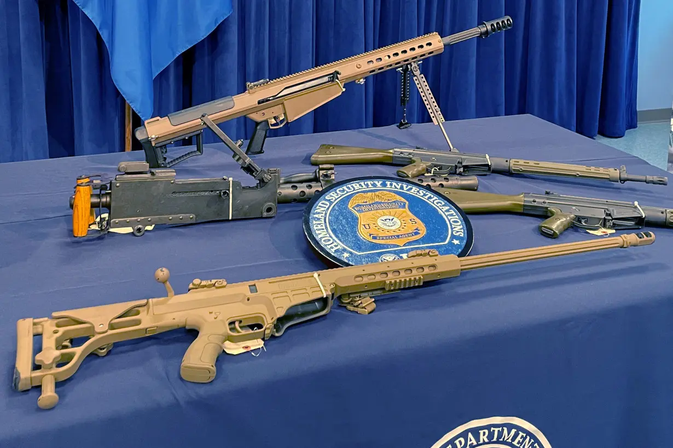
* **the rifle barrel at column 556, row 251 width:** 0.03 m
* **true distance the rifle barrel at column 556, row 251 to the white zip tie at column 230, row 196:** 0.91 m
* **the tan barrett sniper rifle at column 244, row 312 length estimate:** 1.41 m
